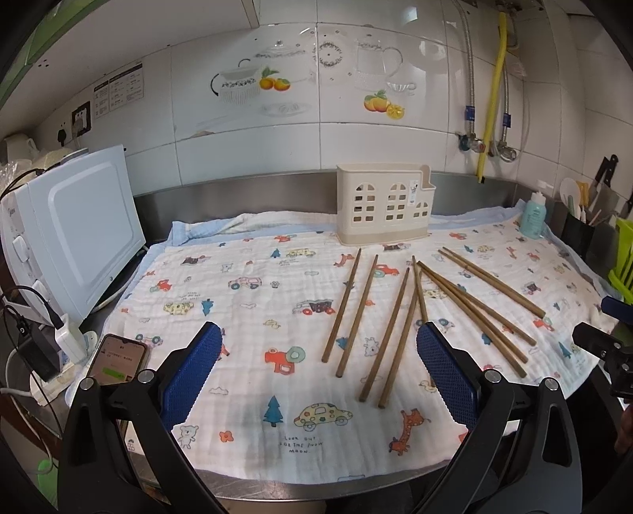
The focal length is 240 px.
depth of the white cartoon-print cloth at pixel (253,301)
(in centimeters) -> 32.1 cm.
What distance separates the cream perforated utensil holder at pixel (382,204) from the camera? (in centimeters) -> 41.6 cm.
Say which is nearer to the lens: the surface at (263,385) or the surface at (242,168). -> The surface at (263,385).
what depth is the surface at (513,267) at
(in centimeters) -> 36.3 cm.
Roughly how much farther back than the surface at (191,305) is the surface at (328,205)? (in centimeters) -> 23.3 cm.
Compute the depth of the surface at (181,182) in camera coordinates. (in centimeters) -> 49.1 cm.
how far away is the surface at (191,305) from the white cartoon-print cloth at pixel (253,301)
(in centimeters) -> 9.4 cm.
